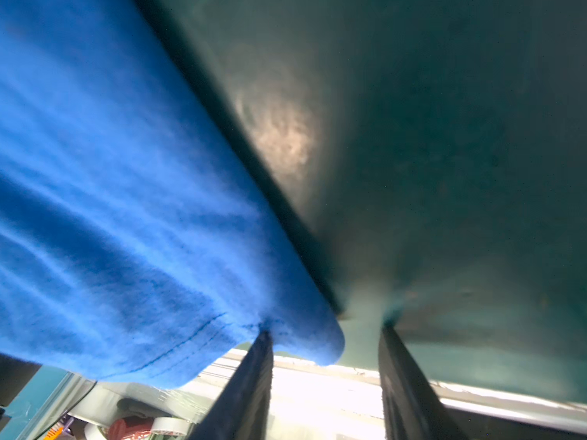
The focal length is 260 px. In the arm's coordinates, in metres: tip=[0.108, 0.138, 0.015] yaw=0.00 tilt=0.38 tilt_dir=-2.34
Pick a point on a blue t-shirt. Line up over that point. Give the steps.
Blue t-shirt: at (86, 183)
Spot straight below the gripper: (316, 350)
Error right in the picture: about -0.054 m
Error up in the picture: about 0.063 m
Picture right, in the arm's axes = (cos(yaw), sin(yaw)) = (cos(0.00), sin(0.00)) = (1.000, 0.000)
Picture up, in the arm's axes = (-sin(yaw), cos(yaw)) = (0.000, 1.000)
Move = error right * picture right + error up * picture up = -0.054 * (1.000, 0.000) + 0.063 * (0.000, 1.000) = (-0.054, 0.063) m
Target = tip + move = (0.108, 0.138) + (-0.054, 0.063) = (0.054, 0.201) m
Length of the move = sqrt((-0.054)^2 + 0.063^2) = 0.083 m
Lined up before moving (within 0.02 m)? 0.083 >= 0.02, so no
